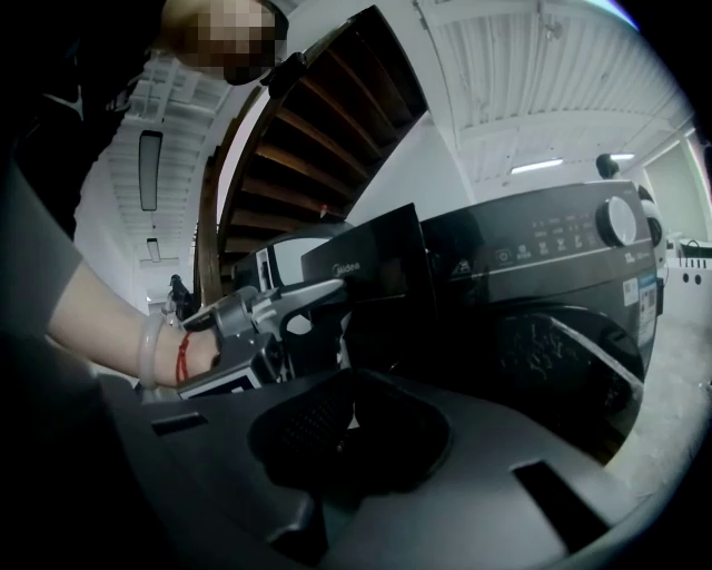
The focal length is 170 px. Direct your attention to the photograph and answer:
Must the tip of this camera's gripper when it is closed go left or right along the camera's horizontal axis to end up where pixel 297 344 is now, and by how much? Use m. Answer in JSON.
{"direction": "left", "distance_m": 0.056}

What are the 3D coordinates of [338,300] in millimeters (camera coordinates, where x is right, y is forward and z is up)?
(-26, 229, -19)

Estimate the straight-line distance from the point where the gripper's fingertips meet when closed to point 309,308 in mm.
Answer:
89

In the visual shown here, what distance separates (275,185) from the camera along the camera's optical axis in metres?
1.20

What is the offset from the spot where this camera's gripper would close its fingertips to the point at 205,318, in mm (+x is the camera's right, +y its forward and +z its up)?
(-149, 29, 20)

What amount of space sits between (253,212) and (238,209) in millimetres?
132

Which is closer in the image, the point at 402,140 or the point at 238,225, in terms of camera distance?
the point at 238,225

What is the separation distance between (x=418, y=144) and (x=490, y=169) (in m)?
2.55

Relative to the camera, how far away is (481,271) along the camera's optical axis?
0.19 meters

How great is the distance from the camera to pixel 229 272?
1.41 metres

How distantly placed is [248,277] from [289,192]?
1035 mm

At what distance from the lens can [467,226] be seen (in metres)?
0.19

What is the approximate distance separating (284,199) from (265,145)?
468mm

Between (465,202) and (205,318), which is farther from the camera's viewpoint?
(465,202)

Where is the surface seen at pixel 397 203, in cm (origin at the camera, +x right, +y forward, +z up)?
(43.5, 168.1, 90.2)

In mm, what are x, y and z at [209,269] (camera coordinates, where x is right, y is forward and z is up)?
(-1233, 1131, 137)

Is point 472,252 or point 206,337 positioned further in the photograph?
point 472,252

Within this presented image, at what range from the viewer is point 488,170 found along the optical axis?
260.2 centimetres

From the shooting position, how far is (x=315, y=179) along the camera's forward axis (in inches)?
52.35

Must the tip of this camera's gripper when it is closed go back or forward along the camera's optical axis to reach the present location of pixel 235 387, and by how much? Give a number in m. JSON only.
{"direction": "back", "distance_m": 0.025}

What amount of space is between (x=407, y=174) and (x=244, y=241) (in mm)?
1796

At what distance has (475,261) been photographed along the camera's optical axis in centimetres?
19.0

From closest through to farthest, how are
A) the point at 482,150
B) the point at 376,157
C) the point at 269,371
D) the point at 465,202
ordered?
the point at 269,371 < the point at 465,202 < the point at 376,157 < the point at 482,150

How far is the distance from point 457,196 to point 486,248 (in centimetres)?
171.8

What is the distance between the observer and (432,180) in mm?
1489

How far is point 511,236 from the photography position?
0.16 metres

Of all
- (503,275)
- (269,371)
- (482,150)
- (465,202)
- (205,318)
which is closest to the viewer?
(269,371)
